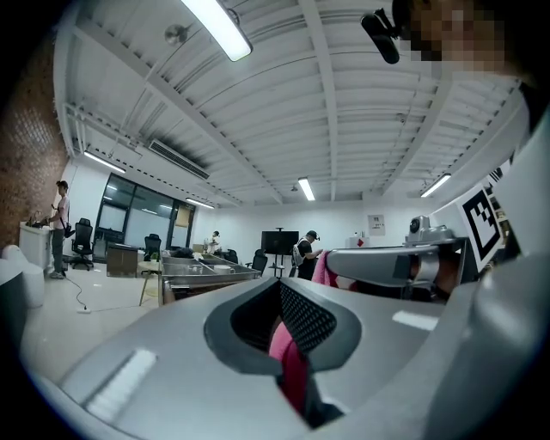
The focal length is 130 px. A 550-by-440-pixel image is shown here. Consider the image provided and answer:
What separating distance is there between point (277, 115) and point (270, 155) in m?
0.85

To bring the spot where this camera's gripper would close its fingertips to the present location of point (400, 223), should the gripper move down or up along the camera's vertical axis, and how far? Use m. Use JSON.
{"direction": "down", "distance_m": 0.400}

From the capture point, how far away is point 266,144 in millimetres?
2203

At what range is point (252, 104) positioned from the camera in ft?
4.94

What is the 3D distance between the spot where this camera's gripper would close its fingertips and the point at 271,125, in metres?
2.20

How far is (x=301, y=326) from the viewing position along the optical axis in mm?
68

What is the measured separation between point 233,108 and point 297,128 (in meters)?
1.03

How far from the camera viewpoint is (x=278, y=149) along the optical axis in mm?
2306

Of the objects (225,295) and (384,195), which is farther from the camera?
(384,195)

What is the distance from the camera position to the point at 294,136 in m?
2.05

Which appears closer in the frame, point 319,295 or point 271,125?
point 319,295

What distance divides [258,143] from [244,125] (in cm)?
41.0

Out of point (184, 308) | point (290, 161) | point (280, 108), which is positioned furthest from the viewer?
point (290, 161)

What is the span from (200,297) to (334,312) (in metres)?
0.08

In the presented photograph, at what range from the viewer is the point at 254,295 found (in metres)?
0.07

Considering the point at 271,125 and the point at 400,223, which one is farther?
the point at 400,223

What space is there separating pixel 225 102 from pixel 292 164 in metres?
1.72

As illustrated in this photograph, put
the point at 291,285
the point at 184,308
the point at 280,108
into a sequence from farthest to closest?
the point at 280,108 > the point at 291,285 > the point at 184,308

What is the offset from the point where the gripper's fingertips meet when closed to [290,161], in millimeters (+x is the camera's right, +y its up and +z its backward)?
(214, 984, -2516)

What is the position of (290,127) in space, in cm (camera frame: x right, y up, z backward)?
(17.0, 127.3, -190.5)

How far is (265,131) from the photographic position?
195.2cm

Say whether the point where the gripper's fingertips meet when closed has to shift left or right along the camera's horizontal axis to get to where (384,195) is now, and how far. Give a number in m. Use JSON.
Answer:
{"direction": "right", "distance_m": 3.013}

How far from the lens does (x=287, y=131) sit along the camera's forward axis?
1962mm

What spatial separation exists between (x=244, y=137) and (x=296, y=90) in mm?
1110

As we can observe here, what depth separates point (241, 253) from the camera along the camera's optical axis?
396.9 centimetres

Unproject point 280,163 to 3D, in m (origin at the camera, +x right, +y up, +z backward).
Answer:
(0.024, 0.907, -2.672)

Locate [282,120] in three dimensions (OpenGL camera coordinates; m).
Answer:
(0.043, 1.318, -1.785)
